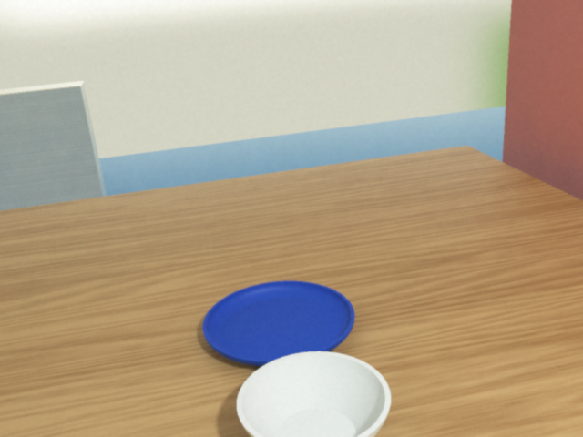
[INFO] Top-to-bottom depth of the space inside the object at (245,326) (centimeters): 1.1
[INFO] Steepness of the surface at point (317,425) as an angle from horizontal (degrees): 0
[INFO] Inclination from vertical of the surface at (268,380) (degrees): 26
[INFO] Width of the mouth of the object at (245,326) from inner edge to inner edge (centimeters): 12.9
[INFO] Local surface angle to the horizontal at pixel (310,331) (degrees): 0
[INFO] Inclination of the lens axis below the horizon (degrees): 22
